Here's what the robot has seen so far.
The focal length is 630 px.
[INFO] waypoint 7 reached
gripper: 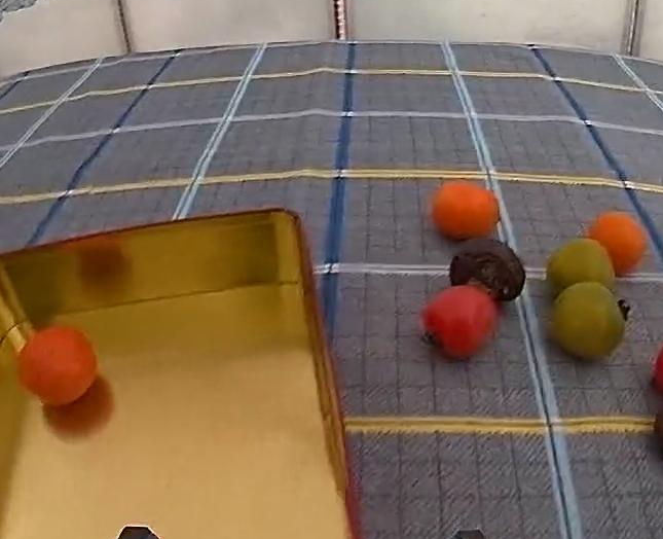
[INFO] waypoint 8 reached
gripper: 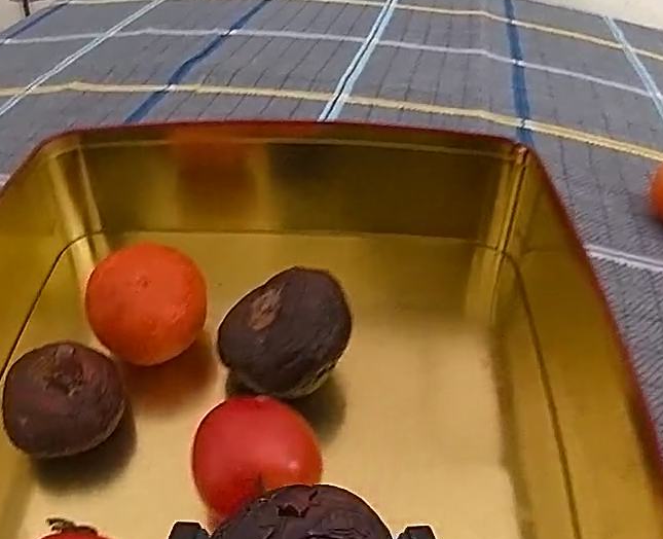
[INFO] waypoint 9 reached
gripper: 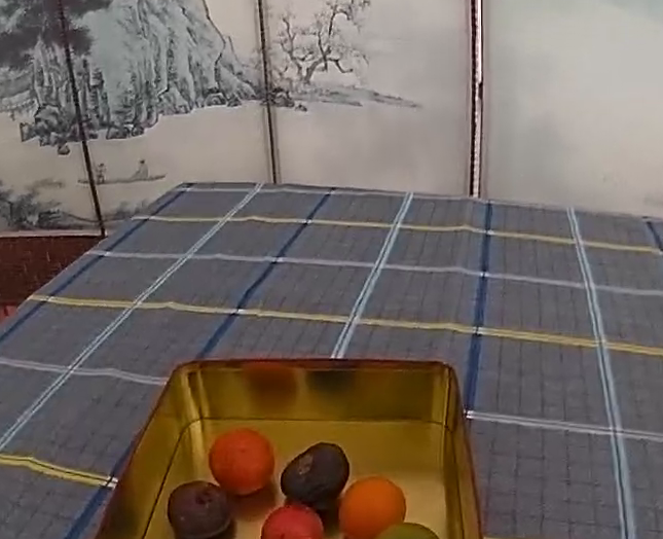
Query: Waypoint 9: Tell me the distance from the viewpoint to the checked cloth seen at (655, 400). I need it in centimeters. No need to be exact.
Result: about 41cm
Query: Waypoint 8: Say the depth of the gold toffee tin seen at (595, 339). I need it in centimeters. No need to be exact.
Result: about 15cm
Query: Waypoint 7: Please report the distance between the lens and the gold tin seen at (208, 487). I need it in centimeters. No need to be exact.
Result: about 24cm
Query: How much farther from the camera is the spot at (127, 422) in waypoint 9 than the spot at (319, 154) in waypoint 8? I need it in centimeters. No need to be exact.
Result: 20cm
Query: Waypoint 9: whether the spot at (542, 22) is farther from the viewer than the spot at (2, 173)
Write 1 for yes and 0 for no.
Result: 0
